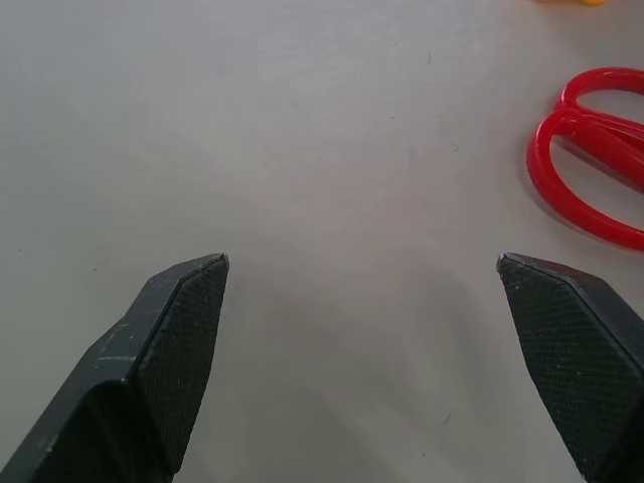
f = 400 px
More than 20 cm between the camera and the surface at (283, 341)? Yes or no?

No.

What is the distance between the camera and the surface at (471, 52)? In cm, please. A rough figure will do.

17 cm.

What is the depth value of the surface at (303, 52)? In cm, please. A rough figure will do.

17 cm.

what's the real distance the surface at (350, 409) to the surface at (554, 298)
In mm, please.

55 mm.

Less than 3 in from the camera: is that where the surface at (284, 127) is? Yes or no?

No.

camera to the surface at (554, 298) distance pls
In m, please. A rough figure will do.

0.08 m.

